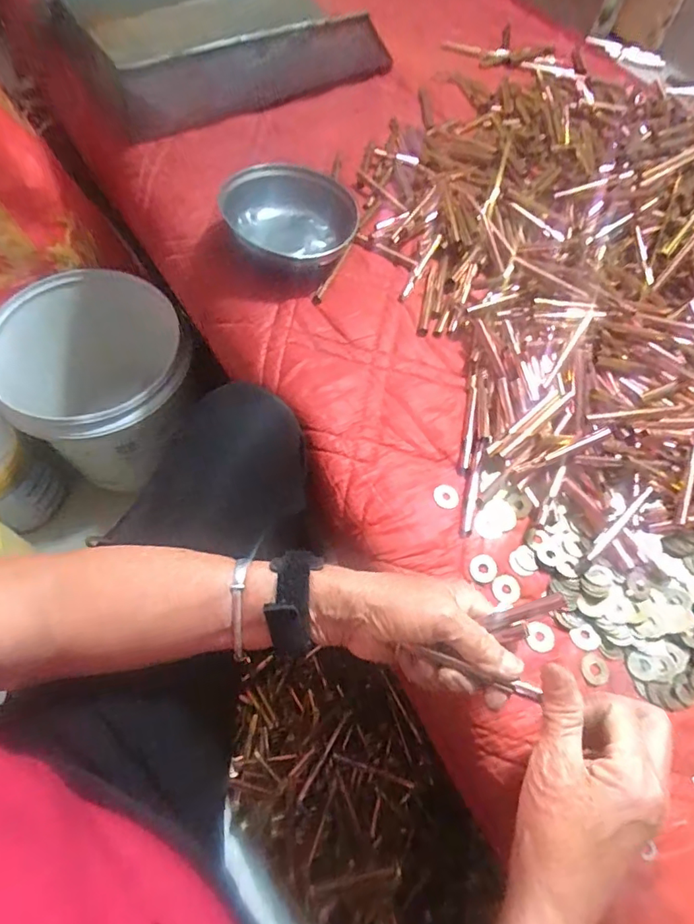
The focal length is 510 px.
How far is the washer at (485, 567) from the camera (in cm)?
42.5
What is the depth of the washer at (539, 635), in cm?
39.9
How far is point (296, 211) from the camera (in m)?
0.53
